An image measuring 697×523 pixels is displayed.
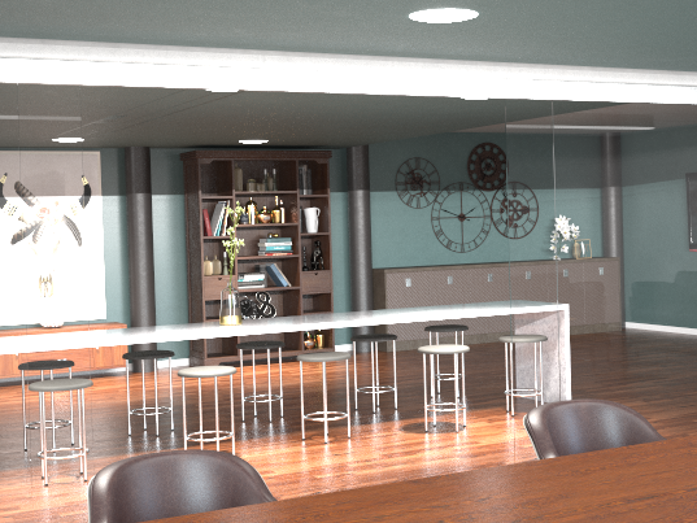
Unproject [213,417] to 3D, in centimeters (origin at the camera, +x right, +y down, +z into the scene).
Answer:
(-91, 106, 793)

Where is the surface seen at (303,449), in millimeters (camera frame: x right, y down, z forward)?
(-258, 1082, 6674)

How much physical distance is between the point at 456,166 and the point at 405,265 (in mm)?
1211

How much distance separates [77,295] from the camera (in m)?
4.66

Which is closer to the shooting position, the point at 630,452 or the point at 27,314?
the point at 630,452

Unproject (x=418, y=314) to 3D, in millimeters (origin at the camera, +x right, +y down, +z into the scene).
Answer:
(448, 338, 7319)

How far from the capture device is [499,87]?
5.48 meters

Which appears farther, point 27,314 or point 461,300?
point 461,300

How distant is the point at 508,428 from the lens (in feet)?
23.2

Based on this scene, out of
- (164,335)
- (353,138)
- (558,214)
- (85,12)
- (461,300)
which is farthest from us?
(461,300)

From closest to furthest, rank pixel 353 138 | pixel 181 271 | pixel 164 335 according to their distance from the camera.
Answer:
pixel 164 335, pixel 353 138, pixel 181 271

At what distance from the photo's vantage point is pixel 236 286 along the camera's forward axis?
10613 millimetres

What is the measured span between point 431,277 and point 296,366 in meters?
1.88

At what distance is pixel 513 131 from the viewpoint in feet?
18.2

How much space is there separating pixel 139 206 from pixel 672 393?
5.85 meters

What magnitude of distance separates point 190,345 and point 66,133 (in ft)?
20.9

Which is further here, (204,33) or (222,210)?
(222,210)

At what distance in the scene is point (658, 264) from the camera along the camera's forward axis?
234 inches

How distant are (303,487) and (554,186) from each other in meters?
1.94

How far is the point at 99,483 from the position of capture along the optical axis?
2655 millimetres

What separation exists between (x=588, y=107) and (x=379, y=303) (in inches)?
235

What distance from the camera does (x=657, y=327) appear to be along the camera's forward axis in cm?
595

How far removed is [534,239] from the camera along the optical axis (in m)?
5.61
